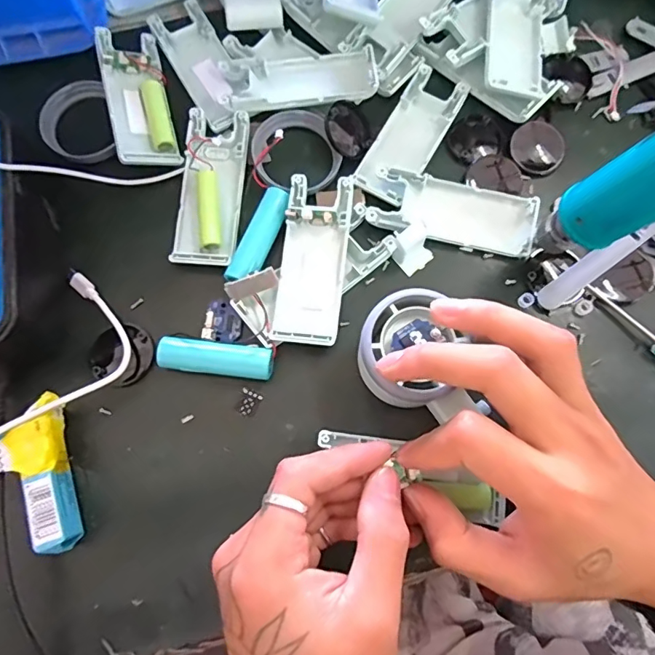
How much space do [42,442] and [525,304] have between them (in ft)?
0.954

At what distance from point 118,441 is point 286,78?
256 mm

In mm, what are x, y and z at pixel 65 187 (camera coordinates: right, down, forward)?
(-171, -91, 325)

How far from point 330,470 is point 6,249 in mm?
207

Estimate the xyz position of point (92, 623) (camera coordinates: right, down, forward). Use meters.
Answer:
(-0.127, 0.160, 0.274)

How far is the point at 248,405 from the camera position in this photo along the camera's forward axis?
0.986 ft

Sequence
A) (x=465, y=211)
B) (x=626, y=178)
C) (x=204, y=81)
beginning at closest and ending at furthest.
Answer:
(x=626, y=178), (x=465, y=211), (x=204, y=81)

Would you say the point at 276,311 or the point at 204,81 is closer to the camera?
the point at 276,311

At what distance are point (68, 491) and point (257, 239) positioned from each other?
0.587 ft

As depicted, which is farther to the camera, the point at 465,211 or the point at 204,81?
the point at 204,81

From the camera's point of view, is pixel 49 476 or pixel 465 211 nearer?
pixel 49 476

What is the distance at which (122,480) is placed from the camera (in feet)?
0.960

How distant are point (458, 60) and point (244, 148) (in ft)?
0.501

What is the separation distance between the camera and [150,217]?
35.8cm

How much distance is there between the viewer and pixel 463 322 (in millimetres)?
224

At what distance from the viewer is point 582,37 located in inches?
14.09

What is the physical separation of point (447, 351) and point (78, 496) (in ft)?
0.737

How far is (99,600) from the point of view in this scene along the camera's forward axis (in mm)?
278

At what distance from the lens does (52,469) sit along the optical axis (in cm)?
27.1

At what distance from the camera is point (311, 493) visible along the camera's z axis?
0.225m

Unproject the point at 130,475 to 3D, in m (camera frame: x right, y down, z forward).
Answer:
(-0.114, 0.086, 0.293)

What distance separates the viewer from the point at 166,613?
0.276 metres

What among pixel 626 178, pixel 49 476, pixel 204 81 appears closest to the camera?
pixel 626 178
